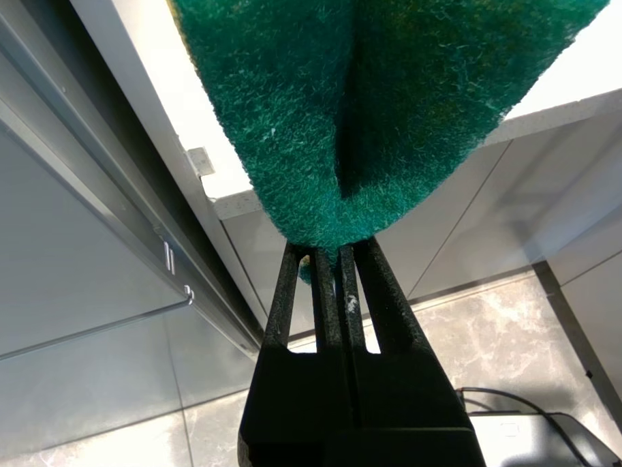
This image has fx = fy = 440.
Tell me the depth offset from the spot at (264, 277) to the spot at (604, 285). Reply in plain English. Just about 30.5 cm.
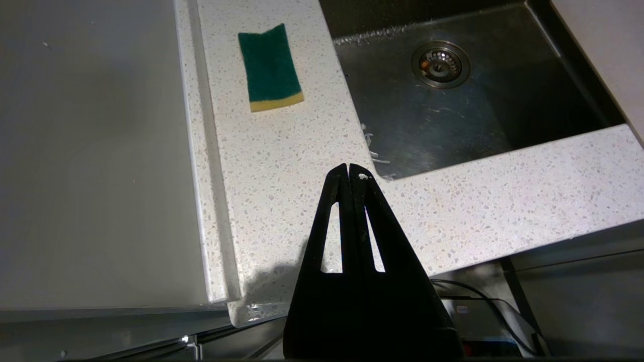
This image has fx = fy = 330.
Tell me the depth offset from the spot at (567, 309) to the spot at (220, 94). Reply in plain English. Just about -45.0 cm.
